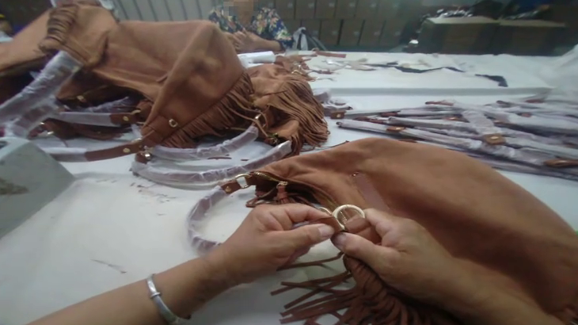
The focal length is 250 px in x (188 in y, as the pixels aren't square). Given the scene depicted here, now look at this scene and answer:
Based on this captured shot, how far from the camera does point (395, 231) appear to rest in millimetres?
203

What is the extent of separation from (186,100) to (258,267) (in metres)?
0.39

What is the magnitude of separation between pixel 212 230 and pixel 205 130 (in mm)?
272

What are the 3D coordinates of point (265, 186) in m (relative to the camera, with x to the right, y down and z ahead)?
(-0.036, 0.050, 0.372)

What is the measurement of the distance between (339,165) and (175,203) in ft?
0.83

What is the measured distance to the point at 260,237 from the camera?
19.1 centimetres

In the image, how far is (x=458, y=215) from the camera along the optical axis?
0.881 ft

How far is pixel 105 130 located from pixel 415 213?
2.194ft

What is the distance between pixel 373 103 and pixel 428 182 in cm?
52.9

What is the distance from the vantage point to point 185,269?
185 millimetres

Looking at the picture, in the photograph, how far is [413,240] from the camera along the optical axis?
0.635 feet

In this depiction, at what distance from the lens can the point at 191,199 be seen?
36.7 cm

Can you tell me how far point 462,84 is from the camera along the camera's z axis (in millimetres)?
969

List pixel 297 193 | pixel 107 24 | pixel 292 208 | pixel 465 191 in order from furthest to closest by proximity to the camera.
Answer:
pixel 107 24
pixel 297 193
pixel 465 191
pixel 292 208

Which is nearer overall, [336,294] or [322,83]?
[336,294]

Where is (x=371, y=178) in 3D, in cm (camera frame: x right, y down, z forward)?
(11.1, 3.1, 34.6)

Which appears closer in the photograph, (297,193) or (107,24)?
(297,193)

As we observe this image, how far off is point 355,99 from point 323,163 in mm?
523

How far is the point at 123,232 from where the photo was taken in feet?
0.99

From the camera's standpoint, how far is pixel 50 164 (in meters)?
0.37

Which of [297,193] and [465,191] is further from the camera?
[297,193]

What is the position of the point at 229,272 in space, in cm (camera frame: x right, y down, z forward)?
(-4.7, 11.7, 18.2)

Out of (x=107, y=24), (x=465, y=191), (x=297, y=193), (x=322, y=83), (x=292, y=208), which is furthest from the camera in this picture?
(x=322, y=83)
